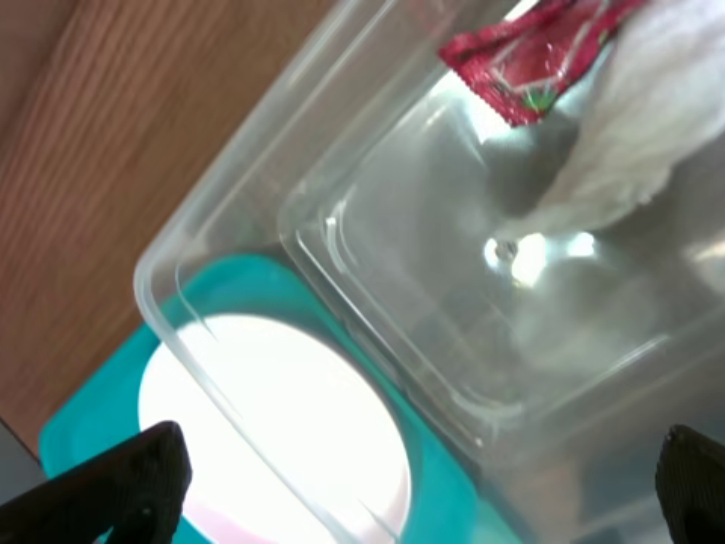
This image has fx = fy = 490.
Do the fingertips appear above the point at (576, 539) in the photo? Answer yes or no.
Yes.
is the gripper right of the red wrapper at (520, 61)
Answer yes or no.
No.
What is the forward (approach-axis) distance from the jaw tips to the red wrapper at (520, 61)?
Around 139 millimeters forward.
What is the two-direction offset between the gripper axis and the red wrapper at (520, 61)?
You'd move 39 millimeters right and 66 millimeters up.
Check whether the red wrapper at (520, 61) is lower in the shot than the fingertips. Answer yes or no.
No.
